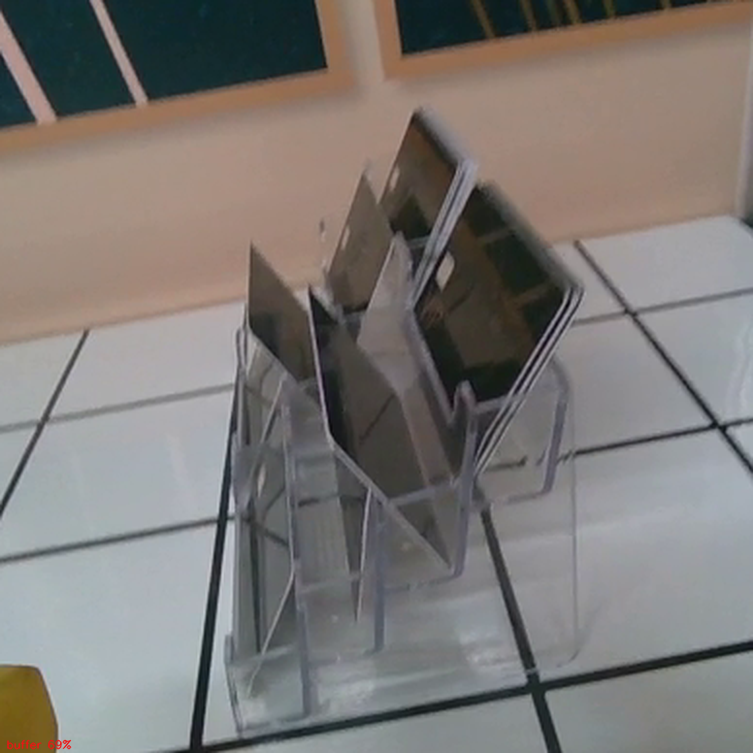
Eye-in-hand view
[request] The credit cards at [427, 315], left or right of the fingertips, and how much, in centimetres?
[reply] 0.4 centimeters to the right.
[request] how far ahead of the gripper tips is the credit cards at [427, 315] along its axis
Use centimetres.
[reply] 16.0 centimeters.
